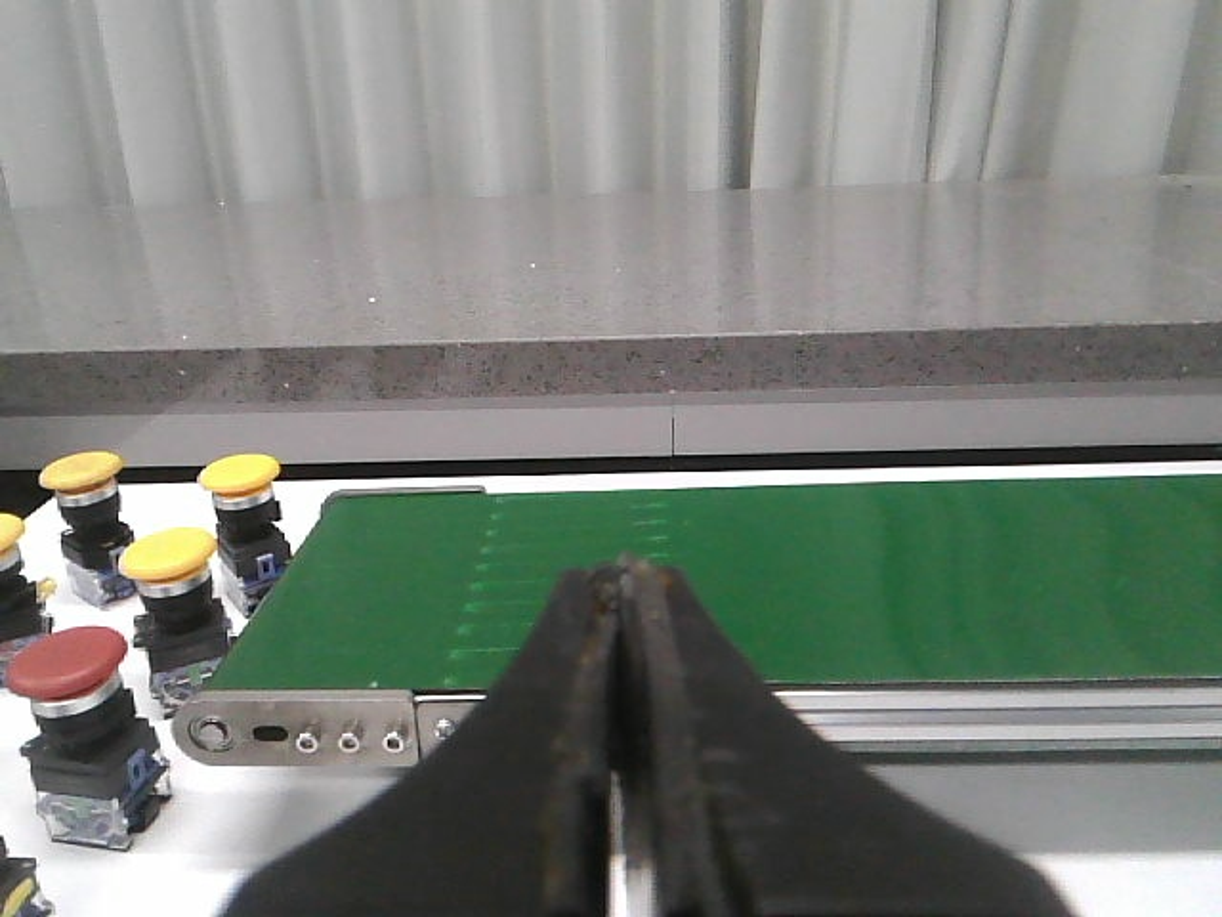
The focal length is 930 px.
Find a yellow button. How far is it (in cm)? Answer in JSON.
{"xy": [172, 554], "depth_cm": 39.6}
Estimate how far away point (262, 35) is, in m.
1.06
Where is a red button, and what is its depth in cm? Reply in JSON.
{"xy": [69, 663], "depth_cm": 32.6}
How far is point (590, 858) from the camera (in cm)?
7.0
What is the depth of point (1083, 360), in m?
0.59
